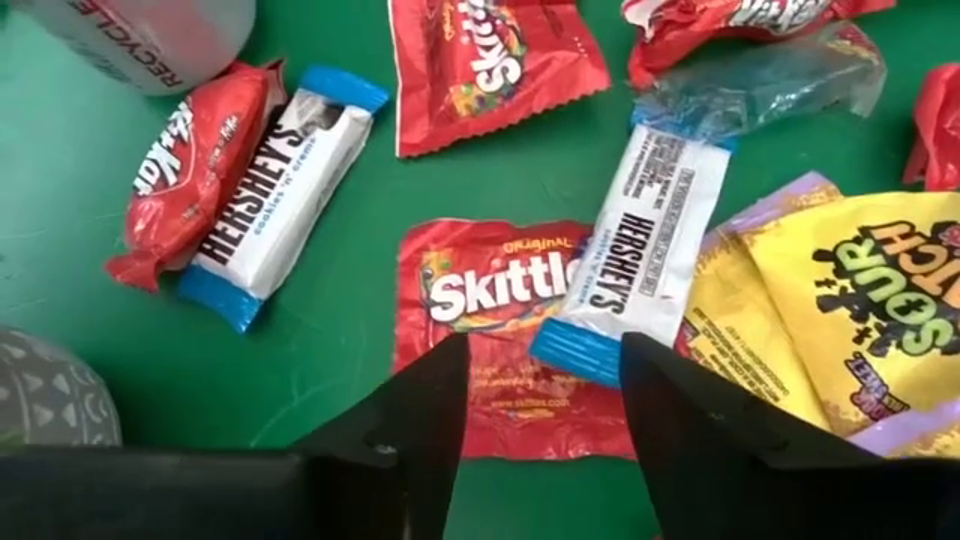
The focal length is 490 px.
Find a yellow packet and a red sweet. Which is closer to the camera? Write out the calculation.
Yellow packet: pixel (855, 257), depth ≈ 12.5 cm
Red sweet: pixel (498, 57), depth ≈ 15.6 cm
Comparison: 12.5 < 15.6
Closer: yellow packet
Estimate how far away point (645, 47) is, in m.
0.154
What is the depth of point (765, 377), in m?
0.124
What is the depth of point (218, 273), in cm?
15.6
